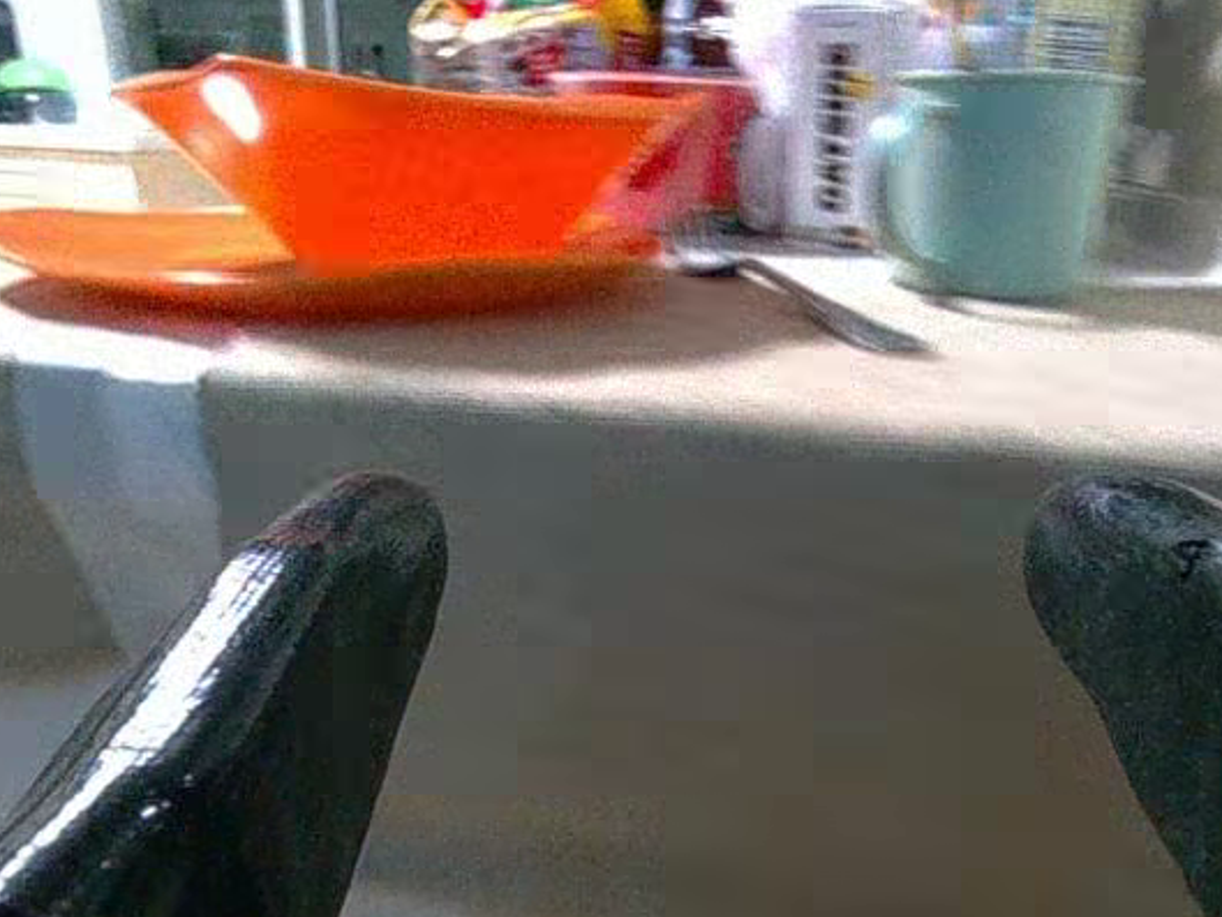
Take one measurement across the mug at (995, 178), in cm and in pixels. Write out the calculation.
Real size ≈ 9.0 cm
Opposite edges: (865, 158), (1105, 195)
Apparent size = √((1105 − 865)² + (195 − 158)²) = 243 px
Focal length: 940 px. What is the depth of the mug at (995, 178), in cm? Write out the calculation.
Distance = focal length × real size ÷ apparent size = 940 × 9.0 ÷ 243 = 34.8 cm
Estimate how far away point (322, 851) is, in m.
0.07
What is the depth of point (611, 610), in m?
0.21
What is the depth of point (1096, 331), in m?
0.30
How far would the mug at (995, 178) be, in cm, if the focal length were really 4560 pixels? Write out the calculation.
Distance = focal length × real size ÷ apparent size = 4560 × 9.0 ÷ 243 = 168.9 cm
